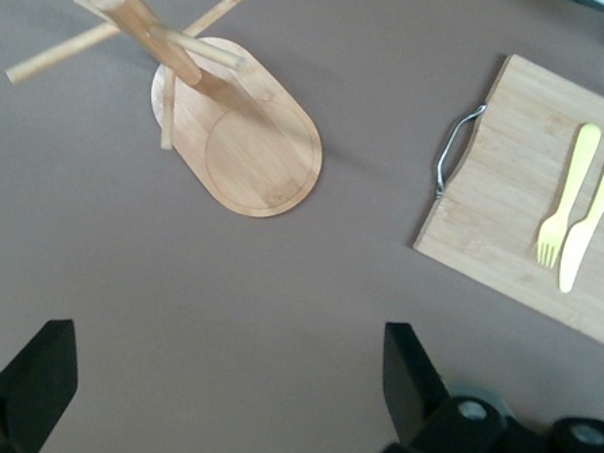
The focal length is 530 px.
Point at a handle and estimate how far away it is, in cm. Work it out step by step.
Location: (589, 134)
Endpoints: (563, 212), (592, 125)
Span in the image = sqrt((592 - 563)^2 + (212 - 125)^2) = 92 px
Actual span ≈ 9.8 cm
Distance = focal length * actual span / span in the image = 530 * 9.8 / 92 = 56.5 cm
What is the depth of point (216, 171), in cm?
58.2
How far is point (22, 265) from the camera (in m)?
0.595
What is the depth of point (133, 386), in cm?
58.7
